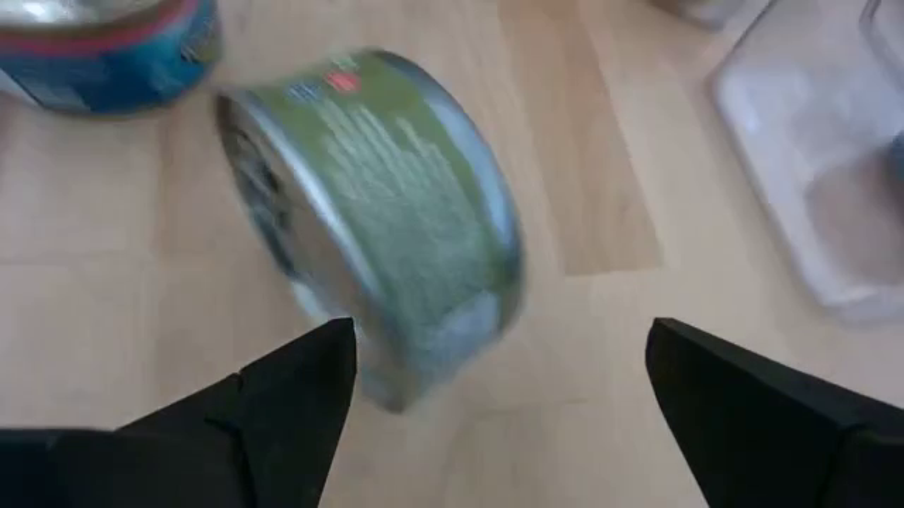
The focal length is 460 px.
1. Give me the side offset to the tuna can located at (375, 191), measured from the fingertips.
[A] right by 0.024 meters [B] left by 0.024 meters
[B]
